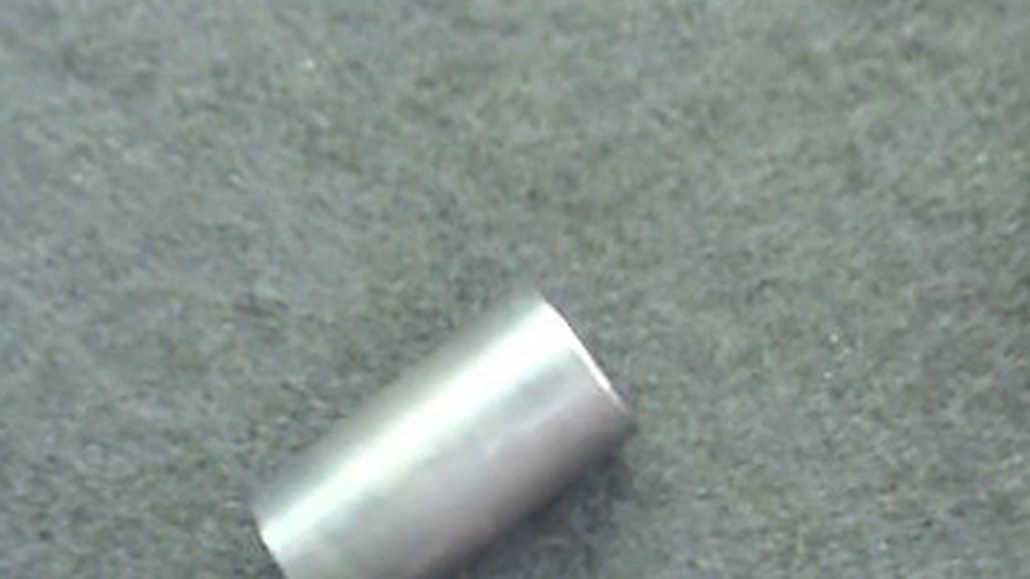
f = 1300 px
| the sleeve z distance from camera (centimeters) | 14.0 |
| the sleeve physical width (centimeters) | 2.0 |
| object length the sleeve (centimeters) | 4.1 |
